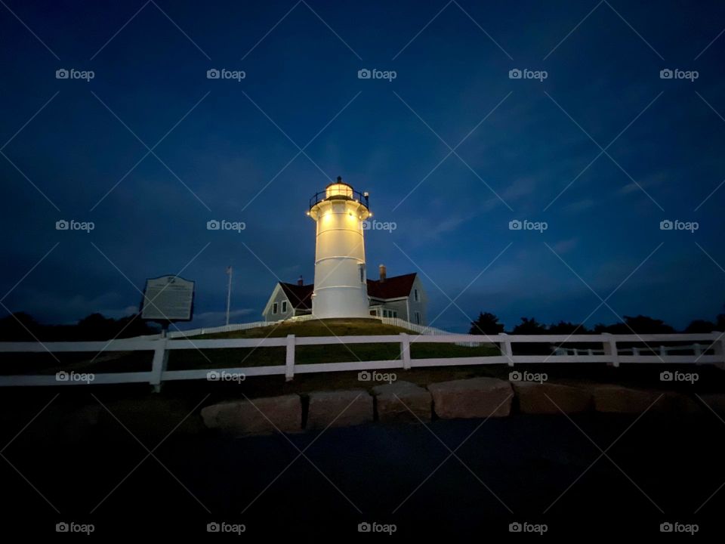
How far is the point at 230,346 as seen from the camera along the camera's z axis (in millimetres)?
6352

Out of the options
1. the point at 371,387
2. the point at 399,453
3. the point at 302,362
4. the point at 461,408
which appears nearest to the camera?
the point at 399,453

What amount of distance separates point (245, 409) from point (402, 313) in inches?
1118

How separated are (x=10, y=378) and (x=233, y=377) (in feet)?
10.3

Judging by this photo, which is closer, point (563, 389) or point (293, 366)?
point (563, 389)

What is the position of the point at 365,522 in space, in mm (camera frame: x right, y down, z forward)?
(32, 2324, 2955)

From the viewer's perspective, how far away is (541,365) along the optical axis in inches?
309

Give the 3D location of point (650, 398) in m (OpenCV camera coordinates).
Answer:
(4.72, 2.07, 5.22)

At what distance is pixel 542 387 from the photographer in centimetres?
548

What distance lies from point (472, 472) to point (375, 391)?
1950 mm

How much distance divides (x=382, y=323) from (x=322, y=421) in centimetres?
2131

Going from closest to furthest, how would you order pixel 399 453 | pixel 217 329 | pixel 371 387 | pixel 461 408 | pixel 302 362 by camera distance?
pixel 399 453
pixel 461 408
pixel 371 387
pixel 302 362
pixel 217 329

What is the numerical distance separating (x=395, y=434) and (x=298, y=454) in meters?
1.42

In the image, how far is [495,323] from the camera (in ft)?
88.4

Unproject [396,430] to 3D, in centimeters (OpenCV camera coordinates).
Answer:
(52, 240, 483)

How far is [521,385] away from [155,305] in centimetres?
678

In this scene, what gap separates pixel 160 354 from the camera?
5.70m

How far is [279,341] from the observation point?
22.5ft

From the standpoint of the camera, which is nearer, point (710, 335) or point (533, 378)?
point (533, 378)

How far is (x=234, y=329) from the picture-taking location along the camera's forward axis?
974 inches

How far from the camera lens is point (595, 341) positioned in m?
7.50

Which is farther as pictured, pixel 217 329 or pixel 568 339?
pixel 217 329

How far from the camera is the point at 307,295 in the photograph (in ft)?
113
